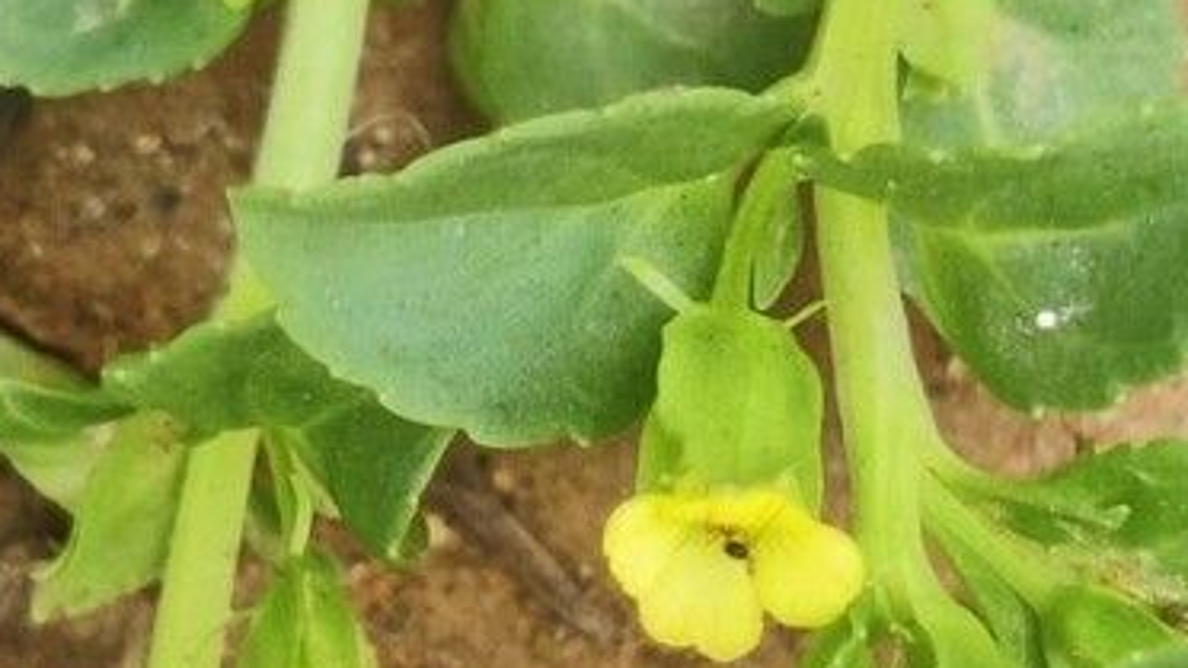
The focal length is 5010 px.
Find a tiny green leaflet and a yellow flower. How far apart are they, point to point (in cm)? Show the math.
Tiny green leaflet: at (515, 263), depth ≈ 15.8 cm
Yellow flower: at (729, 567), depth ≈ 15.7 cm
Gap in the image plane ≈ 1.2 cm
Depth gap = 15.8 - 15.7 = 0.1 cm
Straight-line distance = √(gap in the image plane² + depth gap²) = √(1.2² + 0.1²) = 1.2 cm
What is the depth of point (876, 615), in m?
0.16
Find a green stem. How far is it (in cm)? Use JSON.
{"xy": [231, 458], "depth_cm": 17.2}
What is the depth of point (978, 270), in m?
0.16
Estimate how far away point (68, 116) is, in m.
0.19
